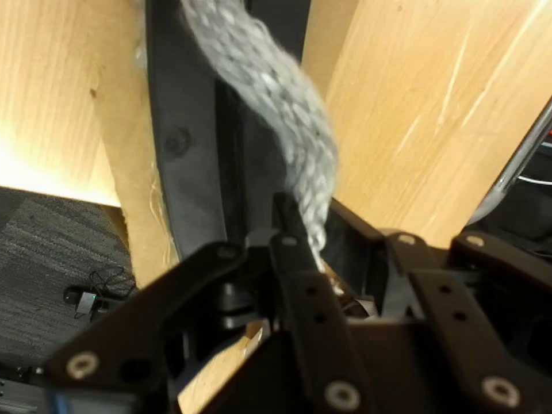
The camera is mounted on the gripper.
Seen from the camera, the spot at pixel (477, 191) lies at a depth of 396 mm.
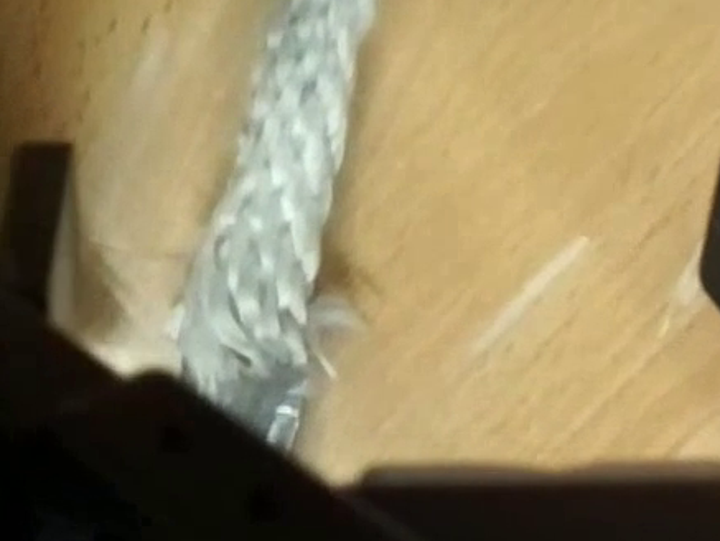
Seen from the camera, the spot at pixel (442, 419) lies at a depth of 251 mm.
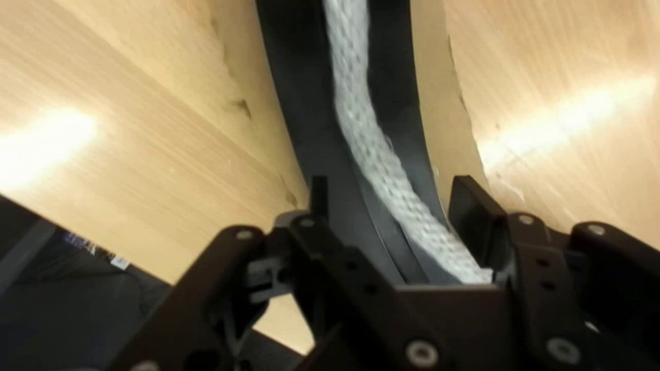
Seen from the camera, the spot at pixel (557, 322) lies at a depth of 73 mm.
